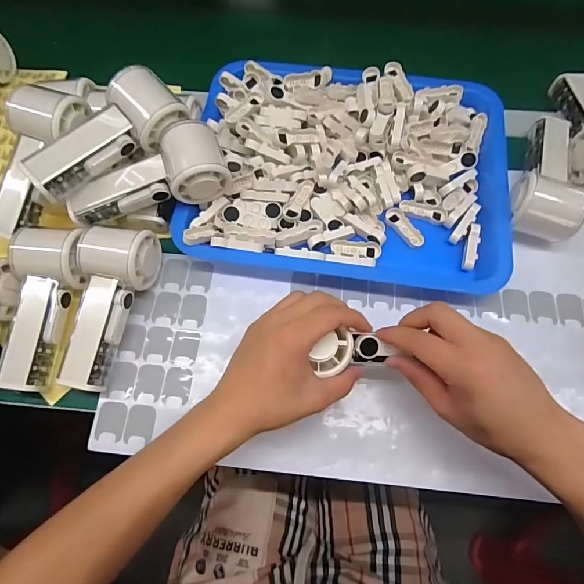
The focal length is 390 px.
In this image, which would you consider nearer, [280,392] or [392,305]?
[280,392]

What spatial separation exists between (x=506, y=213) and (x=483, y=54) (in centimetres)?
86.2

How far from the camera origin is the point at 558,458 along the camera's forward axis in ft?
0.835

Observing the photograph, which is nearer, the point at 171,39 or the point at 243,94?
the point at 243,94

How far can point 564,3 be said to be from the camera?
0.836m

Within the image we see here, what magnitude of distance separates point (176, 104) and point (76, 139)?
0.096 m

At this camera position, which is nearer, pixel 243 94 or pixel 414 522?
pixel 243 94

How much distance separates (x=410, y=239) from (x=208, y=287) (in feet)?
0.699

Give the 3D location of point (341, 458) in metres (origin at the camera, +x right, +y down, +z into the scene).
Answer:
(0.043, 0.144, 0.334)

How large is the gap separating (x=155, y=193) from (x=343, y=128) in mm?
214

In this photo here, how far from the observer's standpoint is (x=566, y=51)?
887 mm

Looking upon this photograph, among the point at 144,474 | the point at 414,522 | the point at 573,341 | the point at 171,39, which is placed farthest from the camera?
the point at 171,39

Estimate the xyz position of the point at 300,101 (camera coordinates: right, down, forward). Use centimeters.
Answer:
(0.9, -20.7, 42.0)

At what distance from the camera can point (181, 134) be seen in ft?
1.196

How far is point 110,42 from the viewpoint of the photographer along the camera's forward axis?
853 mm

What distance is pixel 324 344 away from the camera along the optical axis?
0.310m

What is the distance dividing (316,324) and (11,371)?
27.8 cm

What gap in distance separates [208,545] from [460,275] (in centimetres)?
43.5

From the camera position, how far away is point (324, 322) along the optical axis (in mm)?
283

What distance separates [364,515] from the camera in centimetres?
47.7

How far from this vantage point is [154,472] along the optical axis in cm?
26.1

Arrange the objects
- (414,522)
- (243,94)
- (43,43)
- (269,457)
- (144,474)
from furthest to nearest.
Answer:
(43,43)
(414,522)
(243,94)
(269,457)
(144,474)

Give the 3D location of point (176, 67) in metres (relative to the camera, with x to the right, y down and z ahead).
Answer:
(-0.259, -0.504, 0.869)
